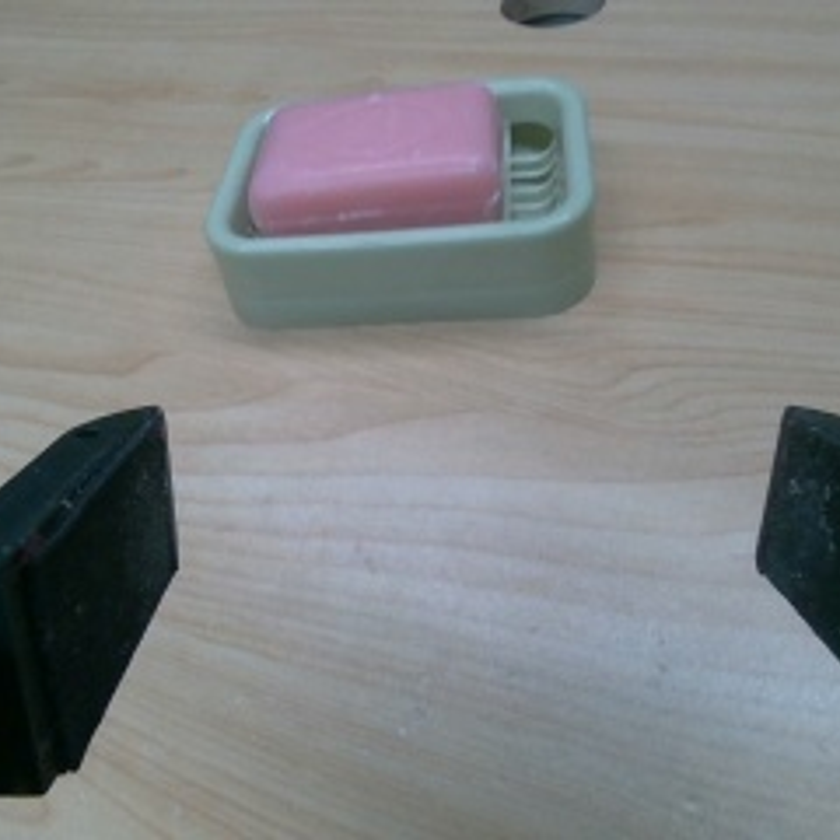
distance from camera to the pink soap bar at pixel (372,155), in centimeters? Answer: 23.0 cm.
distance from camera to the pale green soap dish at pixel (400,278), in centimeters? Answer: 23.3 cm.
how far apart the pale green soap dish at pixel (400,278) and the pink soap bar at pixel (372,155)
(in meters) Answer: 0.038 m.
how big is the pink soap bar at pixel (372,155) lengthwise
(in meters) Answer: 0.076 m.
